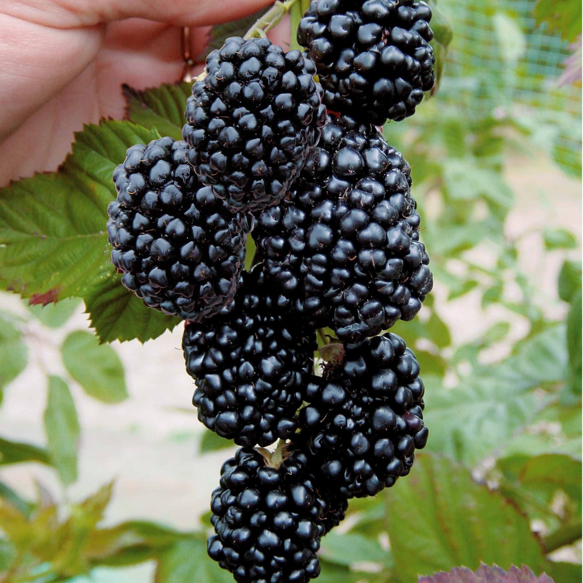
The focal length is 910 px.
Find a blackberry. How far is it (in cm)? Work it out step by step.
Position in the image: (347, 236)
Endpoints: (344, 116), (352, 341)
Size in pixels = sqrt((352 - 344)**2 + (341 - 116)**2) = 225 px
Physical size ~ 3.8 cm
Depth = focal length * physical size / size in pixels = 910 * 3.8 / 225 = 15.4 cm
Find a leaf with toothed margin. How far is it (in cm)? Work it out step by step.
Position in the image: (123, 312)
Endpoints: (88, 291), (163, 333)
Size in pixels = sqrt((163 - 88)**2 + (333 - 291)**2) = 86 px
Physical size ~ 1.7 cm
Depth = focal length * physical size / size in pixels = 910 * 1.7 / 86 = 18.0 cm
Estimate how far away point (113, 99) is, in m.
0.246
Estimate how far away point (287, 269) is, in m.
0.153
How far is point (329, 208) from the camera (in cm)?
15.1
